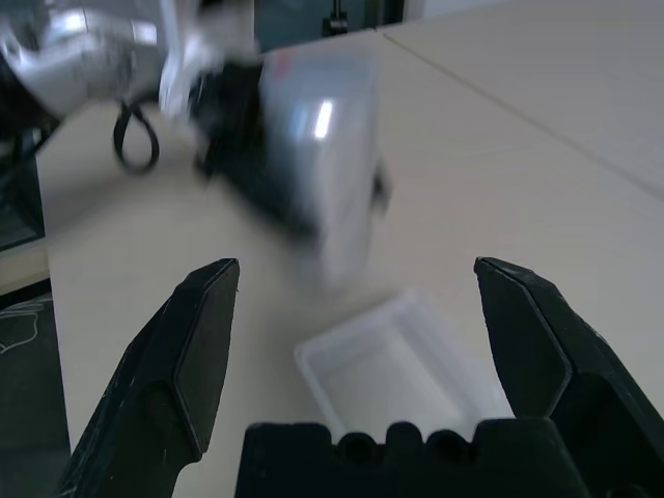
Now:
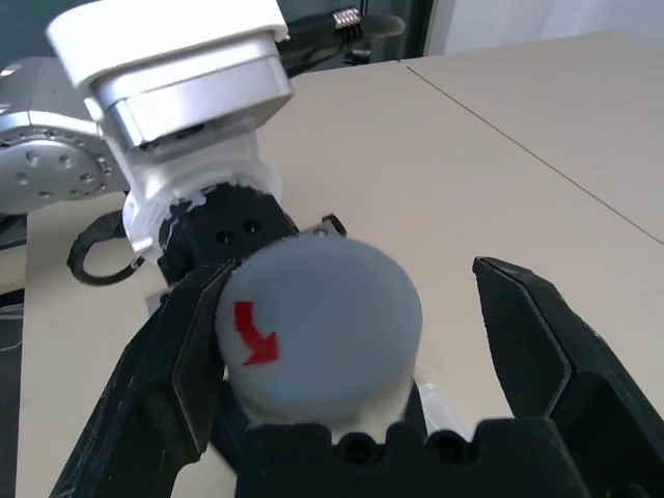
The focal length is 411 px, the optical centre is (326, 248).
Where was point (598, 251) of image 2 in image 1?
[565, 182]
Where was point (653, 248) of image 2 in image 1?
[614, 175]
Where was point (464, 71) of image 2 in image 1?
[440, 35]
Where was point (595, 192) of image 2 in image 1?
[563, 133]
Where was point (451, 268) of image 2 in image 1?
[433, 205]
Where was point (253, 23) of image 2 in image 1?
out of view
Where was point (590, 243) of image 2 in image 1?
[558, 175]
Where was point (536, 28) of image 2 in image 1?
out of view
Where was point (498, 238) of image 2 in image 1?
[475, 177]
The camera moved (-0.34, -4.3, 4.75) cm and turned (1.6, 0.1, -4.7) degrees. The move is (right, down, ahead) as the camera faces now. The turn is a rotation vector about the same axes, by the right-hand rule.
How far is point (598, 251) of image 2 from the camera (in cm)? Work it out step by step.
In image 1: (565, 182)
Lens distortion: small
With the camera's turn undone = (565, 182) rotated by (-1.6, -0.1, 4.7) degrees = (567, 213)
Parallax in y = 213 - 251 = -38 px
Pixels from centre = 213 - 248 = -35 px
Depth = (focal length × move down - pixels from centre × move ahead) / parallax = (411 × (-4.3) - (-35) × 4.75) / (-38) = (-1767.3 - (-166.25)) / (-38) = -1601.05 / (-38) = 42.1 cm
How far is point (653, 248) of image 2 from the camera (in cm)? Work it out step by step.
In image 1: (614, 175)
Lens distortion: small
With the camera's turn undone = (614, 175) rotated by (-1.6, -0.1, 4.7) degrees = (616, 210)
Parallax in y = 210 - 248 = -38 px
Pixels from centre = 210 - 248 = -38 px
Depth = (focal length × move down - pixels from centre × move ahead) / parallax = (411 × (-4.3) - (-38) × 4.75) / (-38) = (-1767.3 - (-180.5)) / (-38) = -1586.8 / (-38) = 41.8 cm
